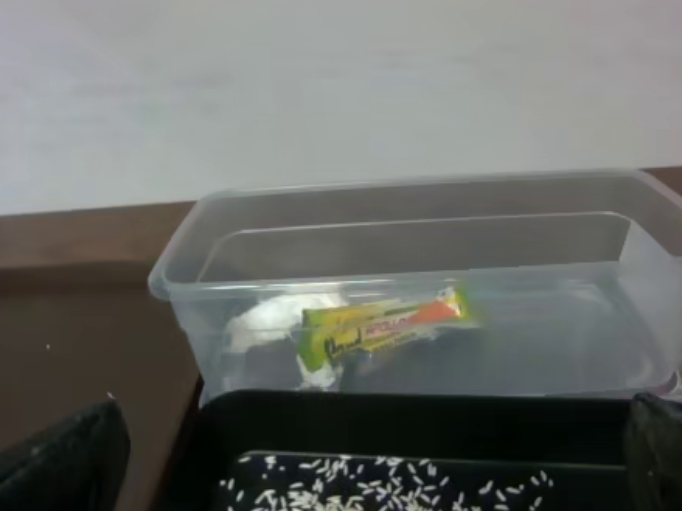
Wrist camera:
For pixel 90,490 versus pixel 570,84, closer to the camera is pixel 90,490.
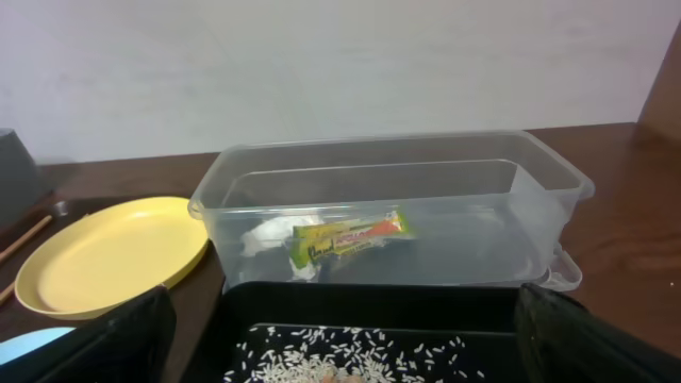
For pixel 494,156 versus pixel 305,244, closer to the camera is pixel 305,244.
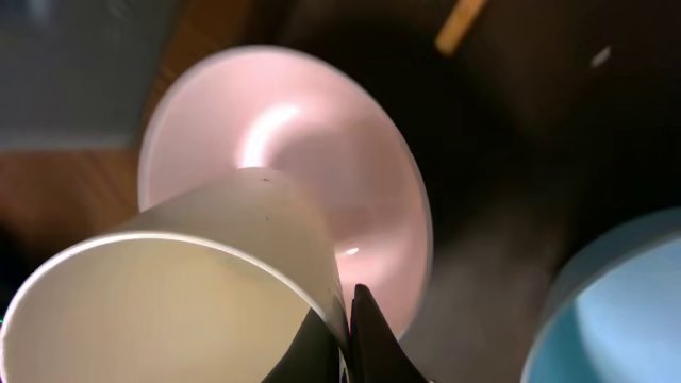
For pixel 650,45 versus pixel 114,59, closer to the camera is pixel 650,45.
